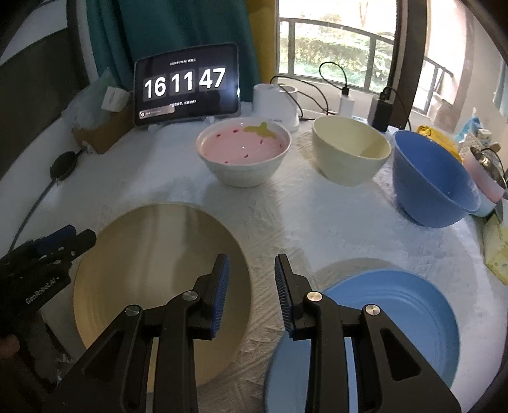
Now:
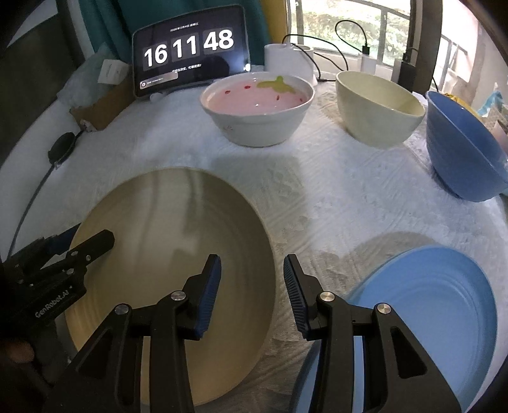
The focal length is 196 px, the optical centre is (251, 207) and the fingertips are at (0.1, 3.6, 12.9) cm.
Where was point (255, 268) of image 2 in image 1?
[236, 286]
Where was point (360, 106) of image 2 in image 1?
[330, 151]
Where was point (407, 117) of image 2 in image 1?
[370, 160]
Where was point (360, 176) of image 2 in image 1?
[327, 212]
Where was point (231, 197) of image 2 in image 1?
[218, 231]
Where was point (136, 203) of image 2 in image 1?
[138, 230]
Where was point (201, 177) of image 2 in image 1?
[194, 212]
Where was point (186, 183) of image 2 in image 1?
[181, 216]
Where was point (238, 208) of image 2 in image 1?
[224, 239]
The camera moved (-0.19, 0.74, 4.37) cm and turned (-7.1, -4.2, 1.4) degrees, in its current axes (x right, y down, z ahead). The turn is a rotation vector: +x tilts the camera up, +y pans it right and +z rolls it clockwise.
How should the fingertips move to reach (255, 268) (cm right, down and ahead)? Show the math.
In image 1: (236, 286)
Lens distortion: too large to triangulate
Depth ≈ 12.4 cm
Right of the camera = (x − centre x) × depth / focal length = (255 − 251) × 12.4 / 196 = 0.3 cm
Down from the camera = (y − centre y) × depth / focal length = (268 − 207) × 12.4 / 196 = 3.9 cm
From the fingertips = (right, down, depth) − fingertips = (0.3, 3.9, 12.4) − (0.1, 3.6, 12.9) = (0.2, 0.3, -0.5) cm
Between the fingers? yes
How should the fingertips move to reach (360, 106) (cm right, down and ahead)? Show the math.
In image 1: (330, 151)
Lens distortion: too large to triangulate
Depth ≈ 15.6 cm
Right of the camera ≈ 11.0 cm
Down from the camera ≈ -10.3 cm
From the fingertips = (right, down, depth) − fingertips = (11.0, -10.3, 15.6) − (0.1, 3.6, 12.9) = (10.9, -13.9, 2.7) cm
Between the fingers? no
